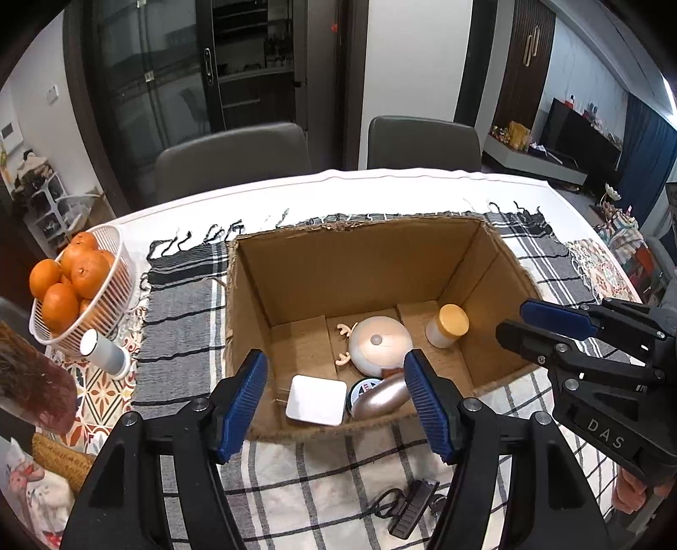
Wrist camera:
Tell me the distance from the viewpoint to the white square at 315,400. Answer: 23 centimeters.
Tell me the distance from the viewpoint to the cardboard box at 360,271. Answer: 25 centimeters.
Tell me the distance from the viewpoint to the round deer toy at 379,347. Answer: 26 centimeters.
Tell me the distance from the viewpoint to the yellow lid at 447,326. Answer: 26 centimeters.
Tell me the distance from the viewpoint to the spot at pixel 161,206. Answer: 48 centimeters.
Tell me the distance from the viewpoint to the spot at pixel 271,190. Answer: 50 centimeters.
